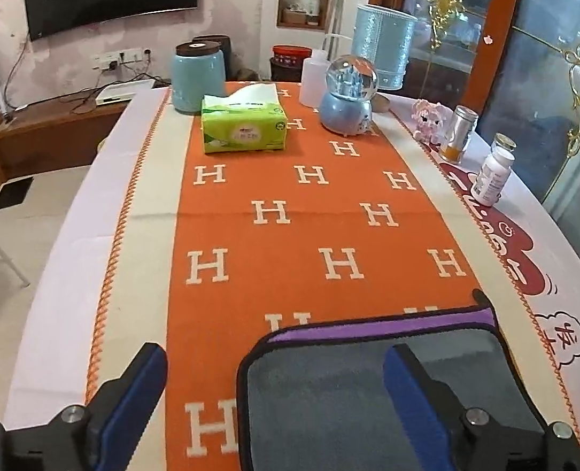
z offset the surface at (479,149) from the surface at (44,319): 41.8 centimeters
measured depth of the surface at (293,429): 22.5 centimeters
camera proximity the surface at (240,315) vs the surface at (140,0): The surface at (240,315)
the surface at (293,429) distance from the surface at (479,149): 74.7 centimeters
